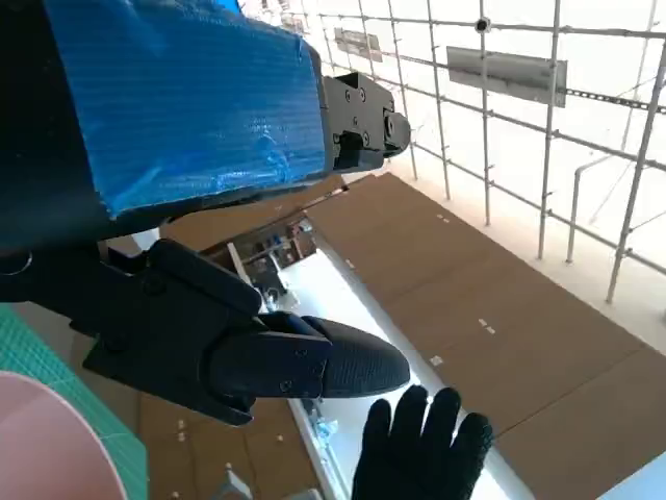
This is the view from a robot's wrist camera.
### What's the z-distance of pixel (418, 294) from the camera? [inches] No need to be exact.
97 in.

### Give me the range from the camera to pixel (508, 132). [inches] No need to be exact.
121 in.

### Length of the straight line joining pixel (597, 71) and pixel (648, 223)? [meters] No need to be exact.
0.94 m.

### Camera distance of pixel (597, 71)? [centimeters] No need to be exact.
231 cm.

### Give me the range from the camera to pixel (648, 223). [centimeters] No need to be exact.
239 cm.

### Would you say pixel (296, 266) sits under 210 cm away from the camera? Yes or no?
No.

